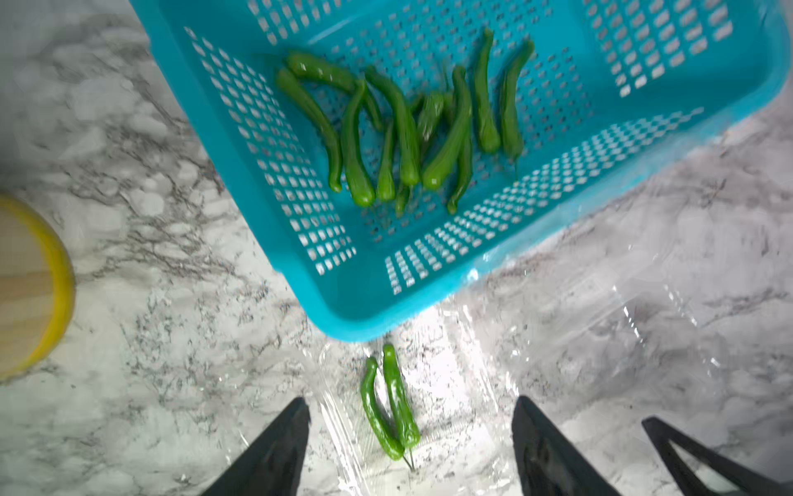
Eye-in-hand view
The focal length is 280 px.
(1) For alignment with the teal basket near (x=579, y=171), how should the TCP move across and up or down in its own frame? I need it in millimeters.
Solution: Go 132 millimeters right and 44 millimeters up.
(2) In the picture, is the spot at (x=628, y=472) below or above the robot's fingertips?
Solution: The spot at (x=628, y=472) appears below the robot's fingertips in the picture.
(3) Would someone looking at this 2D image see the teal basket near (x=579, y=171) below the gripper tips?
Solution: No.
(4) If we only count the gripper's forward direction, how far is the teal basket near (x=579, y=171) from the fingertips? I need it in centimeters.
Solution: 14.8 centimeters more.
